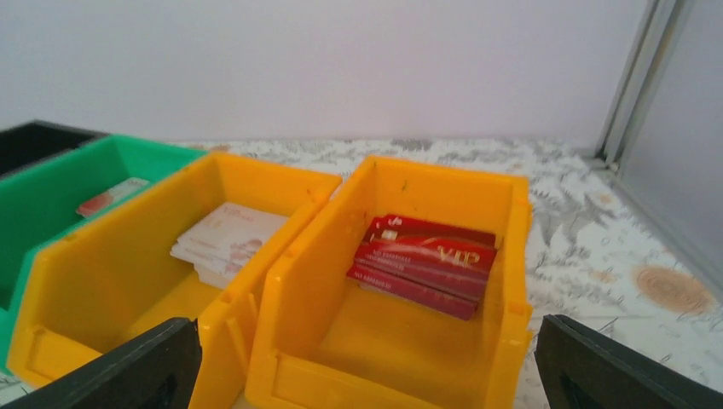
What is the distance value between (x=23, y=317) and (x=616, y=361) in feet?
0.859

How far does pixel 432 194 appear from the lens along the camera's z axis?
0.274 meters

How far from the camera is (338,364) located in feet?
0.728

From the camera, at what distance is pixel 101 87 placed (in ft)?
1.607

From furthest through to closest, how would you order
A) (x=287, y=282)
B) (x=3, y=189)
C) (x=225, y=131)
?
(x=225, y=131)
(x=3, y=189)
(x=287, y=282)

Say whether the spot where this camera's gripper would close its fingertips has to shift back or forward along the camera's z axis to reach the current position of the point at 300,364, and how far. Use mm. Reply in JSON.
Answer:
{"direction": "forward", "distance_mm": 78}

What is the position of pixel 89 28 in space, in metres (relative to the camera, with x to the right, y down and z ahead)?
(-0.338, -0.222, 0.448)

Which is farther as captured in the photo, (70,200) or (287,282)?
(70,200)

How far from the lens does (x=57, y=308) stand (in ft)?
0.659

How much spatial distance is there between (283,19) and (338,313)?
352 millimetres

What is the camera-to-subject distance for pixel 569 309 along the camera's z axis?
253 millimetres

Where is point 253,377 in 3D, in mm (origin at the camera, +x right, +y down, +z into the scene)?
(-53, 82, 177)

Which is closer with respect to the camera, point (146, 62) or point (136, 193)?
point (136, 193)

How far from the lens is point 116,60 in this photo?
468mm

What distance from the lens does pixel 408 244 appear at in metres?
0.262

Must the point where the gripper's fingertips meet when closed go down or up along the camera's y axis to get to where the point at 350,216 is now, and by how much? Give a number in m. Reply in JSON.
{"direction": "up", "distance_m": 0.028}

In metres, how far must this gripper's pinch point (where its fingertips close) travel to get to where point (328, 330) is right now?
0.157

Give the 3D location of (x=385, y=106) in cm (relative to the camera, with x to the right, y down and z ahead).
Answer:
(3.0, -13.3, 48.3)

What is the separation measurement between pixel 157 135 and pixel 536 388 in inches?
21.68

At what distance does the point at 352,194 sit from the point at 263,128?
31.3 centimetres

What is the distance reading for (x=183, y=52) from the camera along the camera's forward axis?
458 mm

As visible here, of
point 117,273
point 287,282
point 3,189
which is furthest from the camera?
point 3,189

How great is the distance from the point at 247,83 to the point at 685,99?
494 millimetres

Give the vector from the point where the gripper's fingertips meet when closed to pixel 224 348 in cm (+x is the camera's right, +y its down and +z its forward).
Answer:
(-6.6, 3.2, 7.3)

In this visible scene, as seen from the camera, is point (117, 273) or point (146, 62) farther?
point (146, 62)

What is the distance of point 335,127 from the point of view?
50.4 cm

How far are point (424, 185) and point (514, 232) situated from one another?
0.282ft
